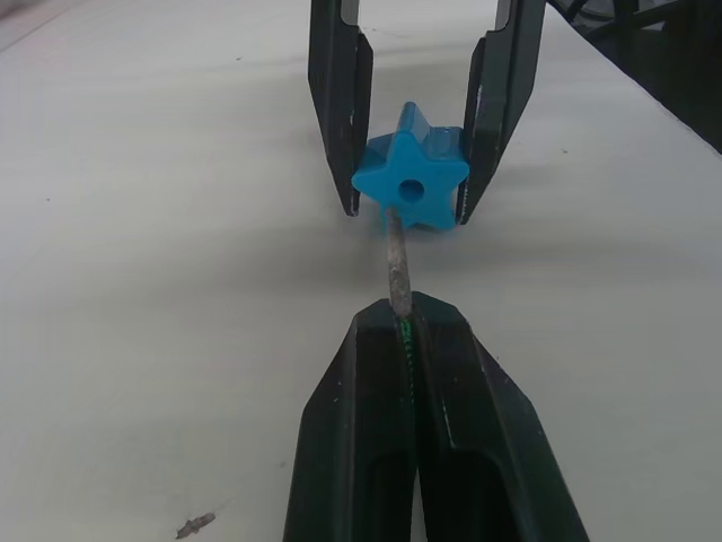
**Question:** Can you tell how far point (432,223) is from the camera in meters? Roughly is fine. Use a full sentence.
**Answer:** The photo places point (432,223) at a depth of 0.13 metres.

**Question:** Looking at this photo, what's the depth of point (353,102) in meters? Roughly is fine. Use a full sentence.
**Answer:** In this image, the depth of point (353,102) is roughly 0.13 metres.

**Question:** Is point (449,245) further away from the camera than point (632,481)? True or false?
**Answer:** True.

